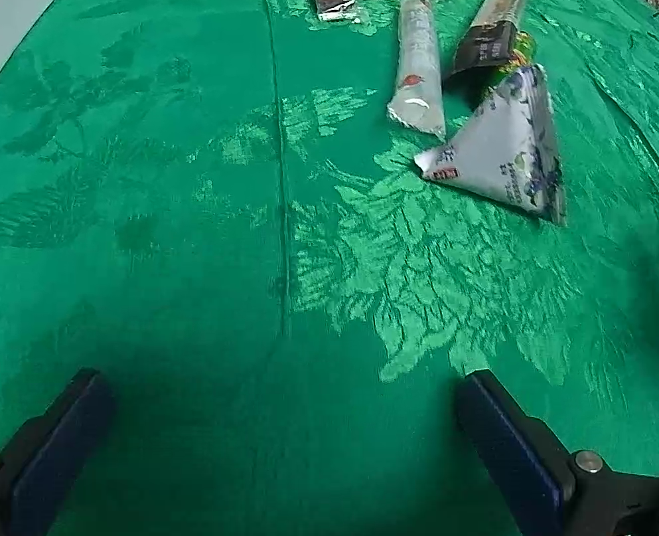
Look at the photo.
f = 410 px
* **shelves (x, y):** Not in frame.
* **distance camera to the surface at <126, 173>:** 14.6 centimeters.
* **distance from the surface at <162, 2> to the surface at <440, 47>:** 19.0 centimeters.
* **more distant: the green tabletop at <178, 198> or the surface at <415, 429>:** The green tabletop at <178, 198>.
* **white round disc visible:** Nope.
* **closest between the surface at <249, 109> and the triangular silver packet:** The triangular silver packet.
